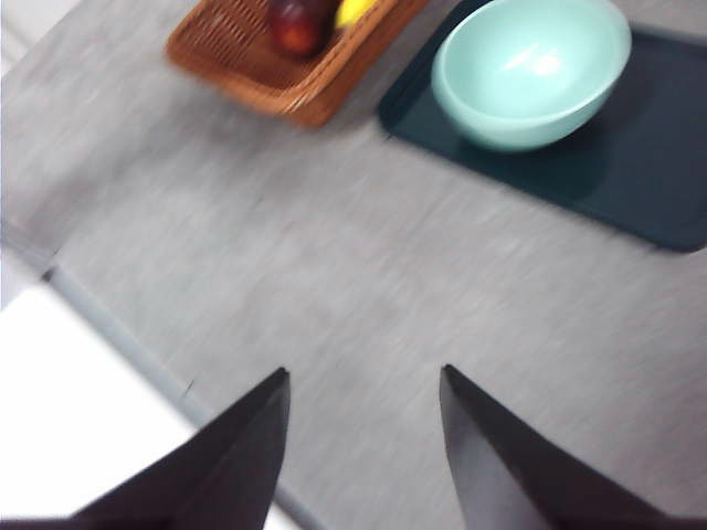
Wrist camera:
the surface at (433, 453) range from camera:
30 centimetres
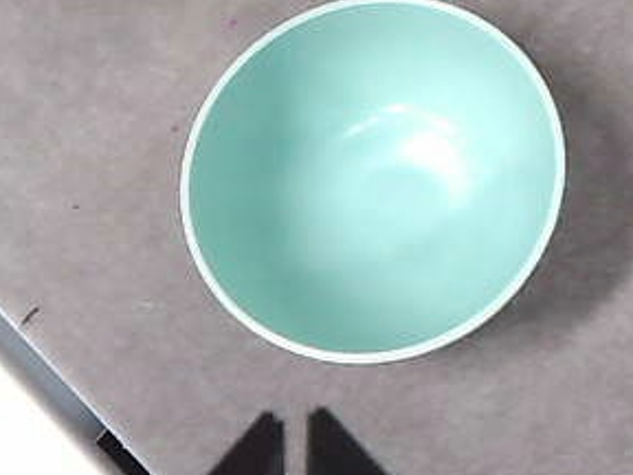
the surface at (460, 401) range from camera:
33 centimetres
